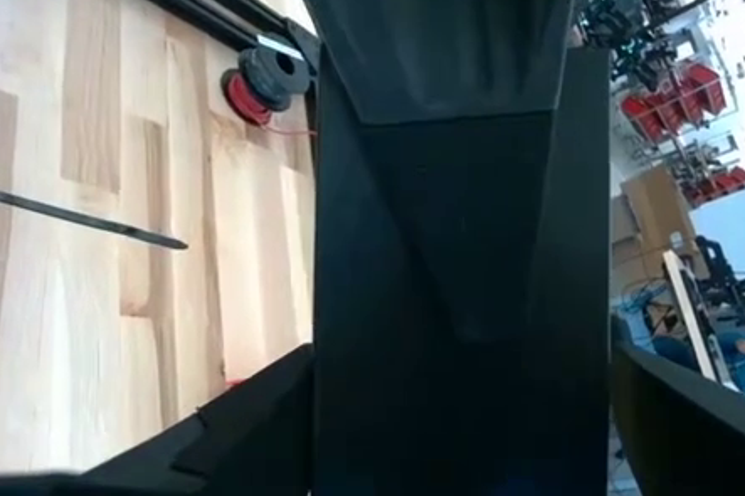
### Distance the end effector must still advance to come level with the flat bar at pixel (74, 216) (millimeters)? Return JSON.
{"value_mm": 293}

